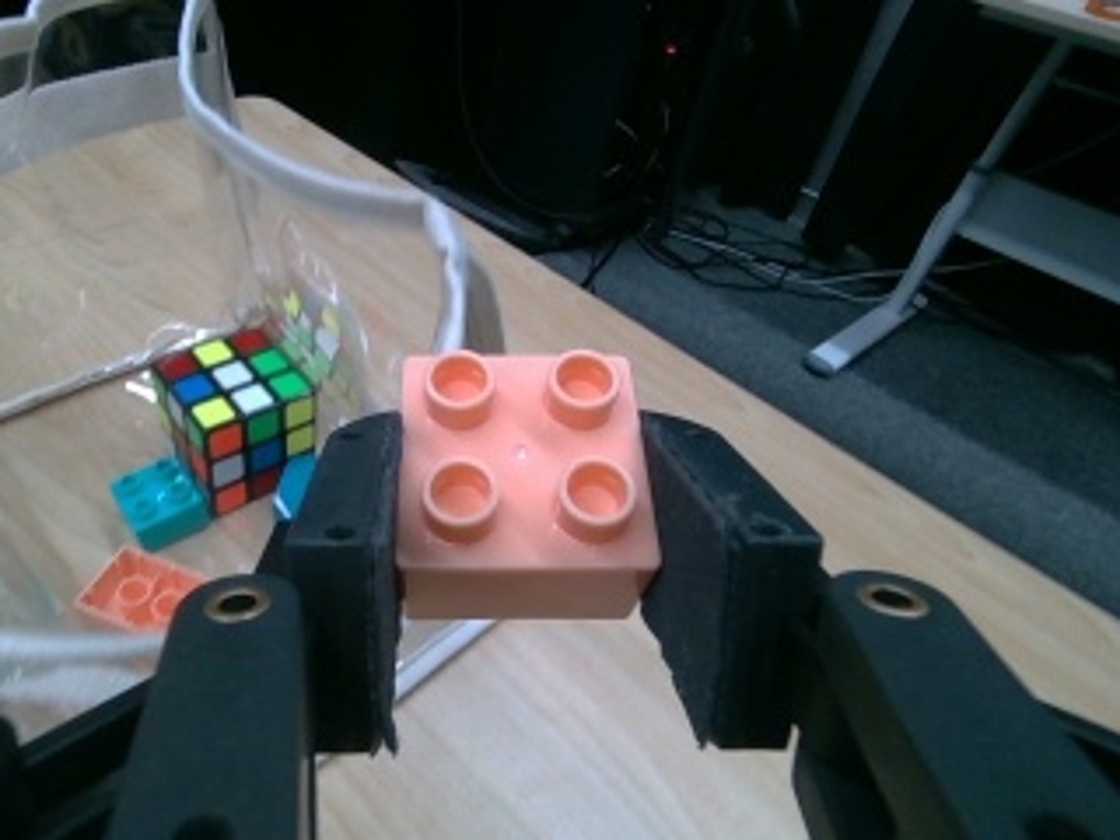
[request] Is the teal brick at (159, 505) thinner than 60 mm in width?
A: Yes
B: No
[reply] A
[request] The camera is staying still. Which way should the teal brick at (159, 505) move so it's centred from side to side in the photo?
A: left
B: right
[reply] B
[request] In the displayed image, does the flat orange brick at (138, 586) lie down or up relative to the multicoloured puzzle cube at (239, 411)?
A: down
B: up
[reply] A
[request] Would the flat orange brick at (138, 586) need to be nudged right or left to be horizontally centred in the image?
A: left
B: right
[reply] B
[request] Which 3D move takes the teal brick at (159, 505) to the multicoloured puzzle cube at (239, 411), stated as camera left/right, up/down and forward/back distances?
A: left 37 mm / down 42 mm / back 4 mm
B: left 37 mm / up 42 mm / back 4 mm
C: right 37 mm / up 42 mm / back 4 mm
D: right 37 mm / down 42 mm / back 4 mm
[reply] C
